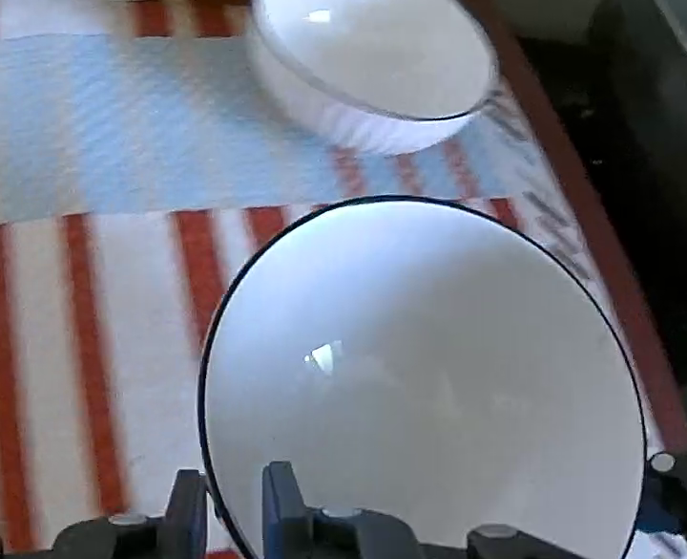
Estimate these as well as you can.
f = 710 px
camera-nearest of pixel (17, 231) and pixel (474, 312):
pixel (474, 312)
pixel (100, 62) z distance from camera:
13 inches
lens-to-pixel (438, 327) distance:
8 inches
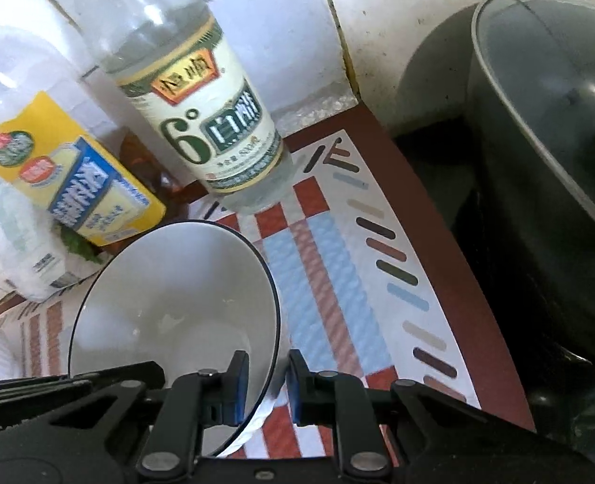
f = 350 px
camera-nearest of pixel (528, 213) and pixel (127, 400):
pixel (127, 400)
pixel (483, 22) z distance from camera:
6 inches
lens-to-pixel (334, 336) distance:
8 inches
